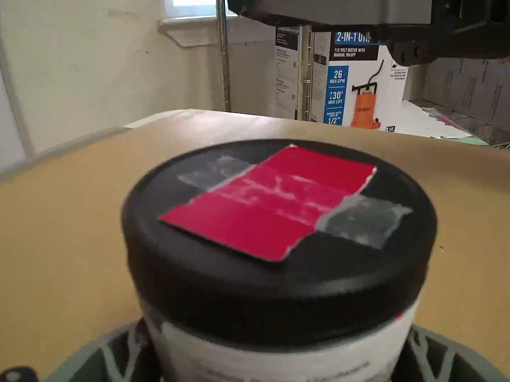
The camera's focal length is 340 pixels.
### Is the black lid under 3.8 cm across?
no

### What camera-frame translation would place the paint jar @ (x=279, y=255) exactly where the black lid @ (x=335, y=286) is (left/right, up/down, forward/back)? (Unit: centimetres) A rough figure will do. Positive means left and up and forward.
[-1, -1, 0]

